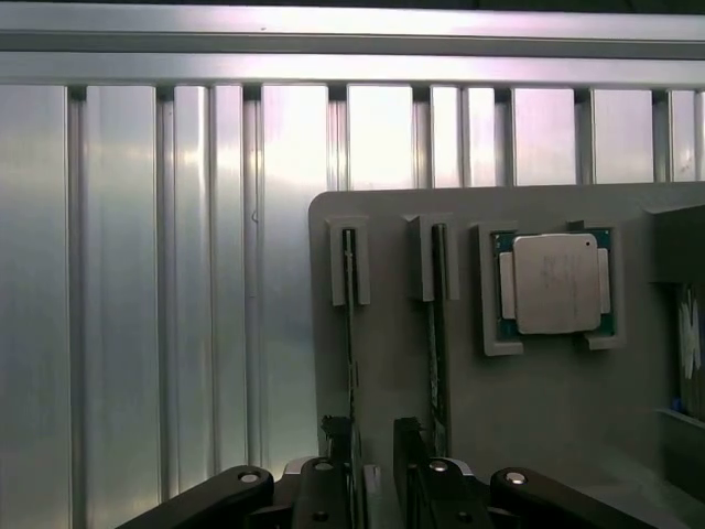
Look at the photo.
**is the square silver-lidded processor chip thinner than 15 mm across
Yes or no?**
no

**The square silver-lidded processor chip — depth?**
186 mm

